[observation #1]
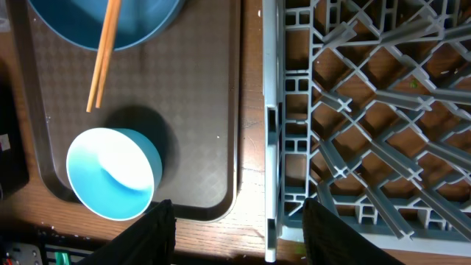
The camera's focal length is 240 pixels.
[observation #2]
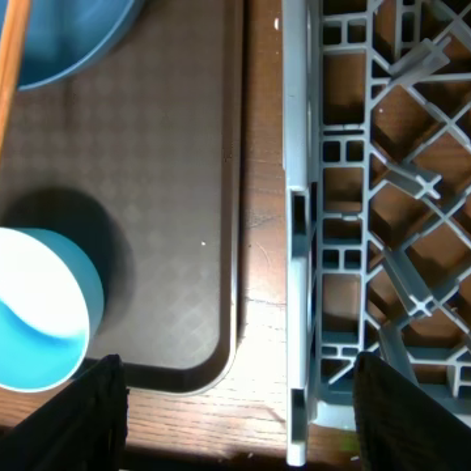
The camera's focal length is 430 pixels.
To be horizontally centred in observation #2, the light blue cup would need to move right.
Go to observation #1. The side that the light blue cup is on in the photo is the left.
